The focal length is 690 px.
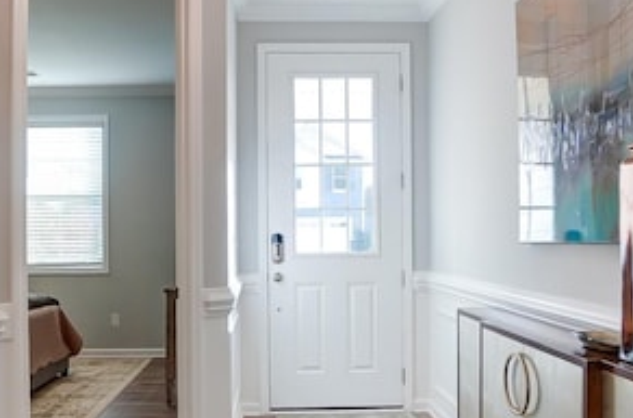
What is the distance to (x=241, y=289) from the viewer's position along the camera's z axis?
439 centimetres

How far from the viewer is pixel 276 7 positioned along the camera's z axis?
181 inches

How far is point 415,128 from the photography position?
4.68 m

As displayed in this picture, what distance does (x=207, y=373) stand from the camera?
10.4 feet

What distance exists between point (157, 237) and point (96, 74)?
1660 millimetres

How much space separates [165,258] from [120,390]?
1855 mm

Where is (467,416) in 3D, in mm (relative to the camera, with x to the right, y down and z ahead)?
(611, 854, 2827)

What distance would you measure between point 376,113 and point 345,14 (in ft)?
2.27

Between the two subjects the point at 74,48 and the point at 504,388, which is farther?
the point at 74,48

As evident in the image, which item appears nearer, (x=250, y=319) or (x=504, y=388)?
(x=504, y=388)

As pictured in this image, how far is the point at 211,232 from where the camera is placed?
10.6 ft

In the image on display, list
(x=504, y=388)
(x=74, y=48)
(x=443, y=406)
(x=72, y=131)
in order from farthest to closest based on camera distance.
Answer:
(x=72, y=131) > (x=74, y=48) > (x=443, y=406) > (x=504, y=388)

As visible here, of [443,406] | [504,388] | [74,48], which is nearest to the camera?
[504,388]

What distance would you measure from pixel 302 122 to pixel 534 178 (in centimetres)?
214

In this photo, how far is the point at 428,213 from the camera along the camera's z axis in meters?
4.66

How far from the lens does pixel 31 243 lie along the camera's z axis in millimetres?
6731

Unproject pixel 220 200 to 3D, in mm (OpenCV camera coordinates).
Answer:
(-466, -38, 3279)

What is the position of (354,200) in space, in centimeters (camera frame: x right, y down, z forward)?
(24, -5, 462)

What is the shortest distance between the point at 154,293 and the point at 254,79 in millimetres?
3058

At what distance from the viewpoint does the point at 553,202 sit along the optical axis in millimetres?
2534

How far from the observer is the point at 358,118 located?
465 centimetres

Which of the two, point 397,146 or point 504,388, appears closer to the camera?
point 504,388

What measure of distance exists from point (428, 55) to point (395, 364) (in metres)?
2.09
